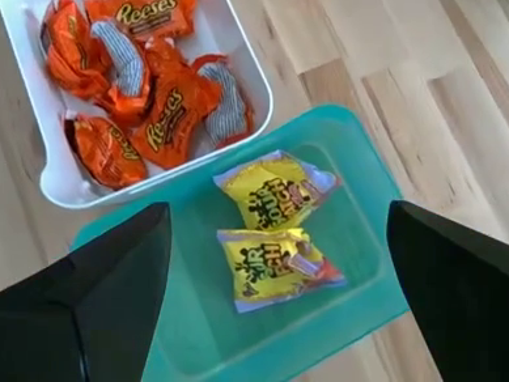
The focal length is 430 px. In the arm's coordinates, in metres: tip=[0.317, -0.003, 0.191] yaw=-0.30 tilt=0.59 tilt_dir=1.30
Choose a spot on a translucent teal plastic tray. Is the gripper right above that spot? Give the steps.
Translucent teal plastic tray: pixel (215, 344)
Where the gripper would land: (267, 235)
Error right in the picture ≈ -0.036 m
Error up in the picture ≈ -0.073 m
Picture right, in the arm's axes = (cos(yaw), sin(yaw)) = (cos(-0.30), sin(-0.30)) = (0.955, -0.296)
Picture up, in the arm's axes = (-sin(yaw), cos(yaw)) = (0.296, 0.955)
Move = error right · picture right + error up · picture up = -0.036 · (0.955, -0.296) + (-0.073) · (0.296, 0.955) = (-0.056, -0.059) m
Goal = tip + move = (0.317, -0.003) + (-0.056, -0.059) = (0.261, -0.062) m
Length of the move = √((-0.056)² + (-0.059)²) = 0.081 m
Lined up (within 0.02 m)? 0.081 ≥ 0.02, so no
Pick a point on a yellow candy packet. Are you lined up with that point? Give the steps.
Yellow candy packet: pixel (279, 187)
Where the gripper would land: (267, 235)
Error right in the picture ≈ 0.007 m
Error up in the picture ≈ 0.031 m
Picture right, in the arm's axes = (cos(yaw), sin(yaw)) = (cos(-0.30), sin(-0.30)) = (0.955, -0.296)
Picture up, in the arm's axes = (-sin(yaw), cos(yaw)) = (0.296, 0.955)
Move = error right · picture right + error up · picture up = 0.007 · (0.955, -0.296) + 0.031 · (0.296, 0.955) = (0.016, 0.028) m
Goal = tip + move = (0.317, -0.003) + (0.016, 0.028) = (0.333, 0.025) m
Length of the move = √(0.016² + 0.028²) = 0.032 m
Lined up (within 0.02 m)? 0.032 ≥ 0.02, so no
